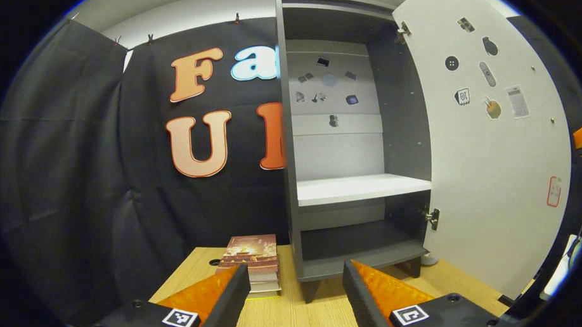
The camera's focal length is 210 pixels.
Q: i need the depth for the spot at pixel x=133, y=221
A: 75.0 cm.
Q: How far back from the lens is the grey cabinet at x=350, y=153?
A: 71.6 cm.
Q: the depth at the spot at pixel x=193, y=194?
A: 87.5 cm.
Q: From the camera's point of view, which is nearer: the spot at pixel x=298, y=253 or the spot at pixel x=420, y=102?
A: The spot at pixel x=298, y=253.
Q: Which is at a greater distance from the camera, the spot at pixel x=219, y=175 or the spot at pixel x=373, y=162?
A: The spot at pixel x=219, y=175.
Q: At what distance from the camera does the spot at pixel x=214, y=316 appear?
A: 6.7 cm.
